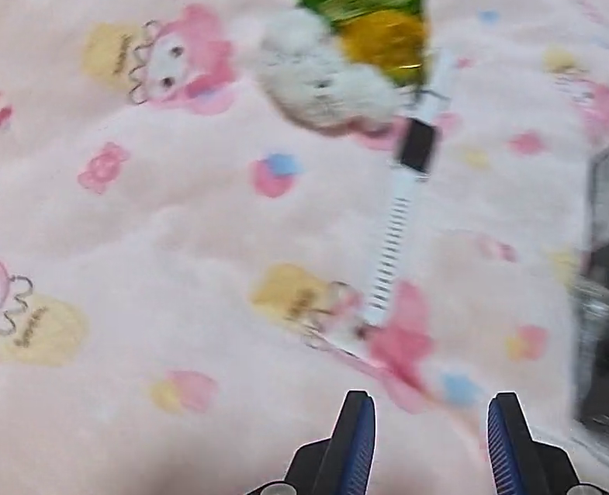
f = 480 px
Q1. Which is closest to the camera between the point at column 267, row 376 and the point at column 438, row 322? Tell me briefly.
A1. The point at column 267, row 376 is in front.

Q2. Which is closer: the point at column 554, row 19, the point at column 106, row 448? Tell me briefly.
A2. The point at column 106, row 448 is nearer.

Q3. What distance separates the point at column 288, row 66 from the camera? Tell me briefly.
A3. Its depth is about 28.0 cm.

